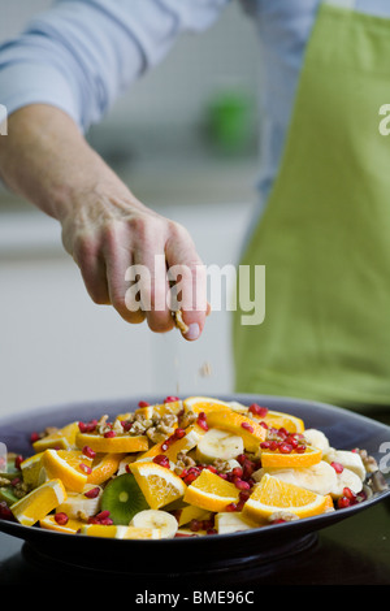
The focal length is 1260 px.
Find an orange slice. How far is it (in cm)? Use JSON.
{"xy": [282, 499], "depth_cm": 88.9}
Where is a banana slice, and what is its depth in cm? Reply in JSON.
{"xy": [306, 477], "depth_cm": 93.4}
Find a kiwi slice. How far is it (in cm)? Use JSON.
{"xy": [122, 499], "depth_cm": 91.3}
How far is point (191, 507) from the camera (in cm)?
90.0
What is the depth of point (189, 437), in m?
0.952
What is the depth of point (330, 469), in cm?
93.9
